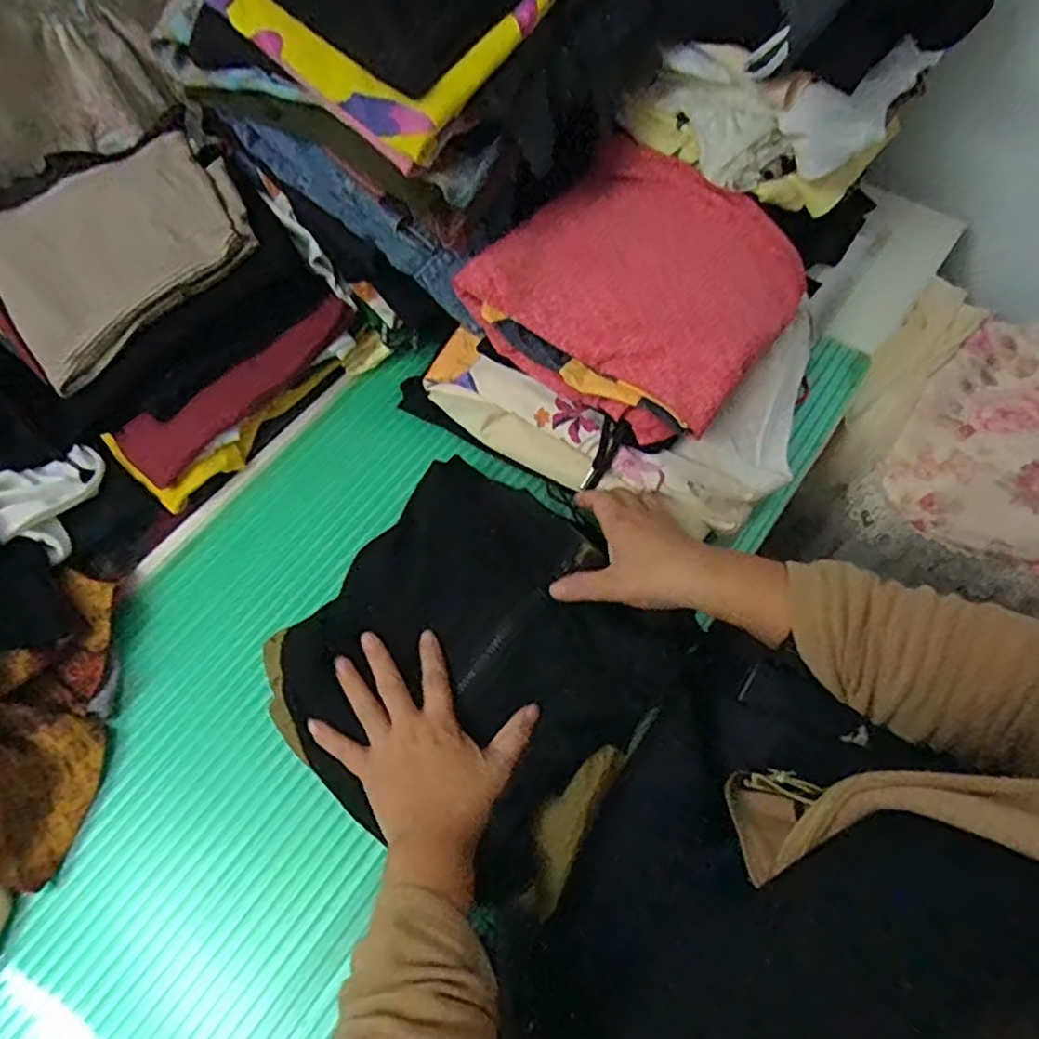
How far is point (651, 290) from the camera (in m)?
0.550
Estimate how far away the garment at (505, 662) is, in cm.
49.7
